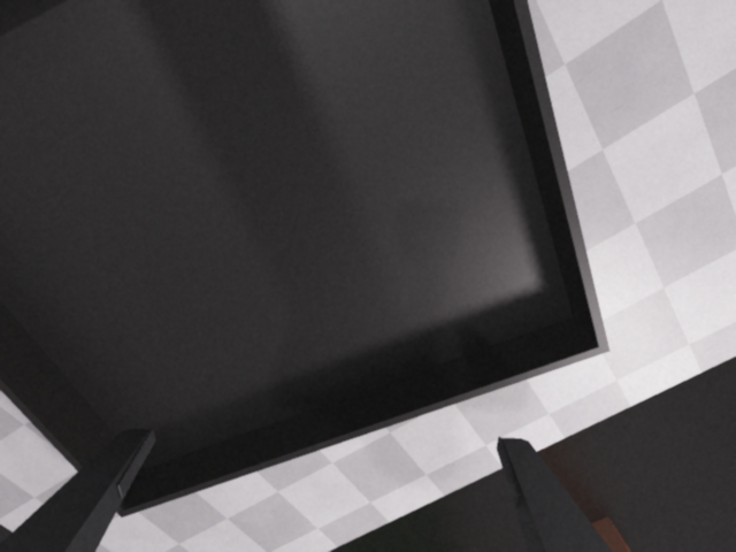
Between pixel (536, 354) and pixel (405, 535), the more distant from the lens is pixel (405, 535).
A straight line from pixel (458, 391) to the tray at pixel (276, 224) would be 14 centimeters long.
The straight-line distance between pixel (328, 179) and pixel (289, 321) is 9 centimeters.
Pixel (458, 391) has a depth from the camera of 26 centimeters.
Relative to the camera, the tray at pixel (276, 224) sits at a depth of 25 centimeters.
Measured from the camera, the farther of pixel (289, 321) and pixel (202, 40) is pixel (289, 321).
